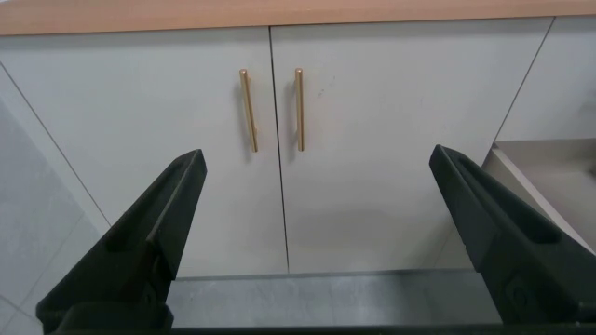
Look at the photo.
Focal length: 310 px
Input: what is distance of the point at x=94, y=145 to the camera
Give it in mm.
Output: 517
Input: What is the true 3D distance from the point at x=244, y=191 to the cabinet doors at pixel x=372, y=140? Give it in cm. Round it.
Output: 27
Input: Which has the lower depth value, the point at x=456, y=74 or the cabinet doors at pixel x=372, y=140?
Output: point at x=456, y=74
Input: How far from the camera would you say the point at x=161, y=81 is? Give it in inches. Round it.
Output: 18
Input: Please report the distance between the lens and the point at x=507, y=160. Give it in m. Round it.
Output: 0.58
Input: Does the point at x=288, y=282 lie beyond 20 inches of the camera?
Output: Yep.
